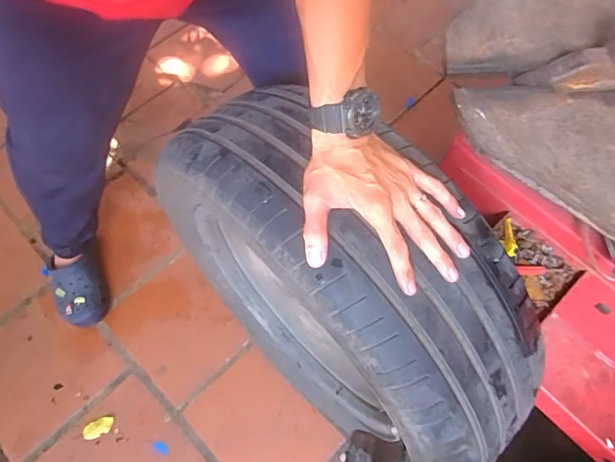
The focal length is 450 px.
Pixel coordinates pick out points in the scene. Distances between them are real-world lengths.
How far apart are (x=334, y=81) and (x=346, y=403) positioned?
0.67 metres

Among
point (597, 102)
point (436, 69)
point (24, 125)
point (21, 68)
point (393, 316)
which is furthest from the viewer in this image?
point (436, 69)

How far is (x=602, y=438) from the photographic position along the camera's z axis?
0.73 m

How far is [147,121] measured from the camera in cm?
142.3

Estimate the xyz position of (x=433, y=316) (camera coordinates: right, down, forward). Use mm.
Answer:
(129, 88, 466)

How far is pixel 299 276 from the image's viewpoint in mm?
469

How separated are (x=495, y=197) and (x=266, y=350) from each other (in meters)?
0.58

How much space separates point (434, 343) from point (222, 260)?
57.0 cm

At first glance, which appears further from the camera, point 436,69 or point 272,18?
point 436,69

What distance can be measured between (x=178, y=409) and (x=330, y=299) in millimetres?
729

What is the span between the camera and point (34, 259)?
1.19m

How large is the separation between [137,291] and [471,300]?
0.90m

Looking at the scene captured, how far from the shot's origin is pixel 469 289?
1.589 ft

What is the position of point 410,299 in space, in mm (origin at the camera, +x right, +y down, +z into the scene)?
(104, 70, 462)

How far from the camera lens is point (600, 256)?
62.9cm

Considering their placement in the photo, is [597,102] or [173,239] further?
[173,239]

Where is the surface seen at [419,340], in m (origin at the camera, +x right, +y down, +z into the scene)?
(0.113, 0.111, 0.459)

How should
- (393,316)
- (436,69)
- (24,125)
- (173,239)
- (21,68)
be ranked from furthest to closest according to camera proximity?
1. (436,69)
2. (173,239)
3. (24,125)
4. (21,68)
5. (393,316)

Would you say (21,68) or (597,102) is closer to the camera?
(597,102)

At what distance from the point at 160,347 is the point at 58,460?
0.30m

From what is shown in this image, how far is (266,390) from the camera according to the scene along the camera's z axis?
1061 millimetres

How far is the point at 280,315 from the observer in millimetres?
1000

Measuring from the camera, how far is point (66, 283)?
1.10 metres
